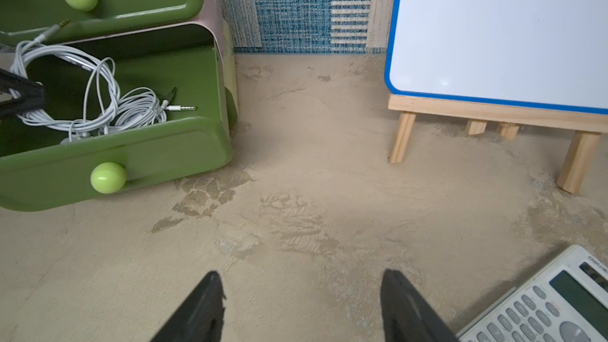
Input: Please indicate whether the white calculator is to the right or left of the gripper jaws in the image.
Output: Right.
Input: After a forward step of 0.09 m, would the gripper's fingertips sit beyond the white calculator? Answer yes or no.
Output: Yes.
